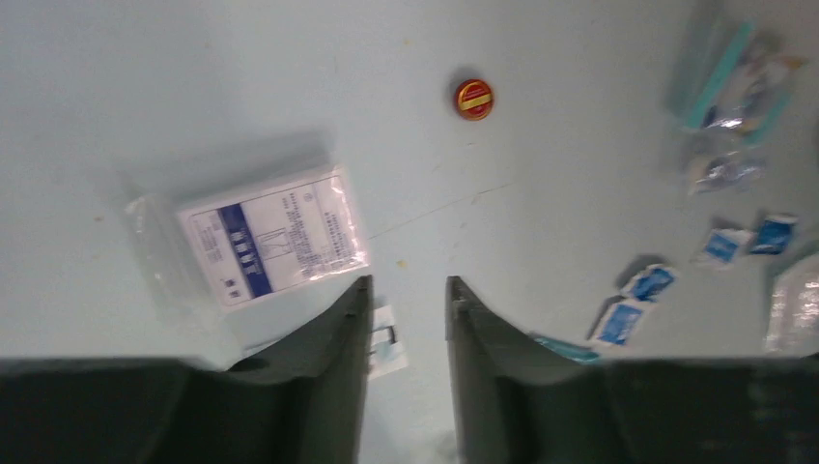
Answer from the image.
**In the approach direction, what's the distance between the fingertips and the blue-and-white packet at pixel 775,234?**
Approx. 16.8cm.

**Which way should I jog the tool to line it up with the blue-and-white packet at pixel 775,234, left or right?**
Right!

